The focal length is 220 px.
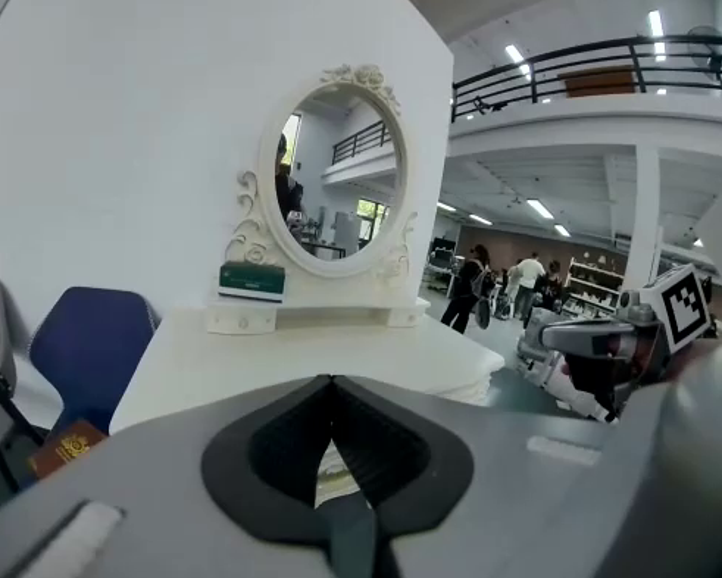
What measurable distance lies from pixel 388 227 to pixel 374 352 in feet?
1.406

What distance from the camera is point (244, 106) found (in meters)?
0.411

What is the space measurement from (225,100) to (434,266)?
15.958 ft

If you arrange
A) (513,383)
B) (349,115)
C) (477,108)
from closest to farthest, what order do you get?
(349,115)
(513,383)
(477,108)

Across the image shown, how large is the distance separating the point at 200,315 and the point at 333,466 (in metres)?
0.490

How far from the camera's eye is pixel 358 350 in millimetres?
562

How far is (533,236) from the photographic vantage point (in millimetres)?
4353

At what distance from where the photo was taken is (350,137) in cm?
60.5

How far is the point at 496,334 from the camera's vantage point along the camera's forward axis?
3.529 metres

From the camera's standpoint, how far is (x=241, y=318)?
0.472 m

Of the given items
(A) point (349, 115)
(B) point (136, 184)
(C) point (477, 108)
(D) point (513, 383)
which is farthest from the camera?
(C) point (477, 108)

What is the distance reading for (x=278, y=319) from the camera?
0.614 meters

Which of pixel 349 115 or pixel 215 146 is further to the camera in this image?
pixel 349 115

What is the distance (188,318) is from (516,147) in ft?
10.102

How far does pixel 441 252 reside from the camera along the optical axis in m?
4.802

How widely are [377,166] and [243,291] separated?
57.5 centimetres

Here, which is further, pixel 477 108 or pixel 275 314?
pixel 477 108

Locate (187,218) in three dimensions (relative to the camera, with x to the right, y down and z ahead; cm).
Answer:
(-43.1, -17.4, 43.6)

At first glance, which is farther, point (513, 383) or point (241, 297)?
point (513, 383)

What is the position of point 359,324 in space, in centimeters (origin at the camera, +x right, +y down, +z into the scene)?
(-0.4, 11.6, 73.0)

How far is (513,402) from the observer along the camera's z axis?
65.92 inches

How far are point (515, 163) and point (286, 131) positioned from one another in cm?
350.3

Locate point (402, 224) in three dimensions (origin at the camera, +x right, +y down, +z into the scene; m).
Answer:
(0.151, -0.230, 0.779)
